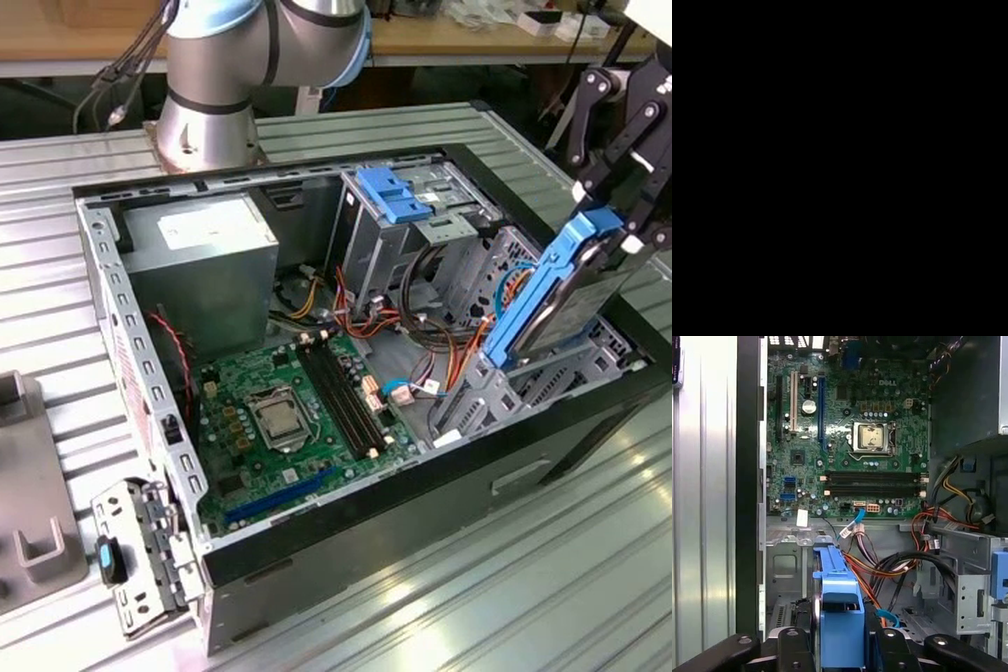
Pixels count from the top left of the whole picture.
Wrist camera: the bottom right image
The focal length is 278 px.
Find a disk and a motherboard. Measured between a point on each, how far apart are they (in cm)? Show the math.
Disk: at (838, 604), depth ≈ 13.4 cm
Motherboard: at (853, 441), depth ≈ 41.1 cm
Offset across the image ≈ 15.1 cm
Depth offset = 41.1 - 13.4 = 27.7 cm
Straight-line distance = sqrt(offset across the image^2 + depth offset^2) = sqrt(15.1^2 + 27.7^2) = 31.5 cm
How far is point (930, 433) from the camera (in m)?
0.427
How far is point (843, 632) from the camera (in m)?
0.129
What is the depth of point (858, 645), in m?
0.128
